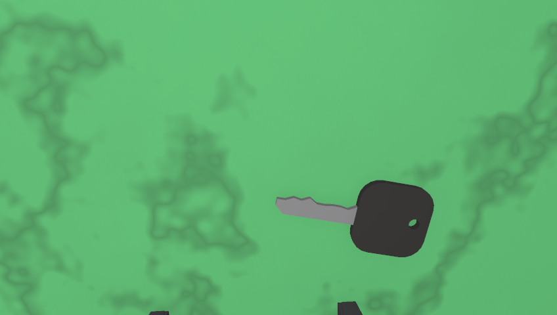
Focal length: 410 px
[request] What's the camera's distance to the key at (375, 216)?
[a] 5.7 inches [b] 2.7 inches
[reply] [a] 5.7 inches
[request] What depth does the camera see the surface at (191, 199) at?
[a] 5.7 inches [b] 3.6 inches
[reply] [a] 5.7 inches
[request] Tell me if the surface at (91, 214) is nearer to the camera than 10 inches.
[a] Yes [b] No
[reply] [a] Yes
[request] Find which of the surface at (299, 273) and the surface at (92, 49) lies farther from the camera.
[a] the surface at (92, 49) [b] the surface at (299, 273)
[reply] [b] the surface at (299, 273)
